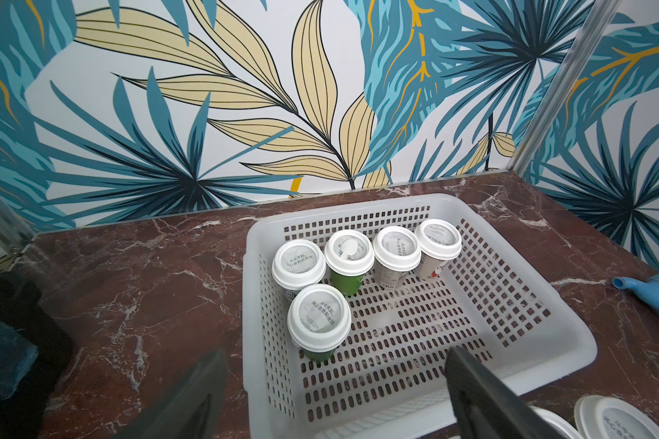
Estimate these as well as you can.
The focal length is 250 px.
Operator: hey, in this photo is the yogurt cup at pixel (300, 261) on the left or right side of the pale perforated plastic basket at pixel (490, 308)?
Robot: left
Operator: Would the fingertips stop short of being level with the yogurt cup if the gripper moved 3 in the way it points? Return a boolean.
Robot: true
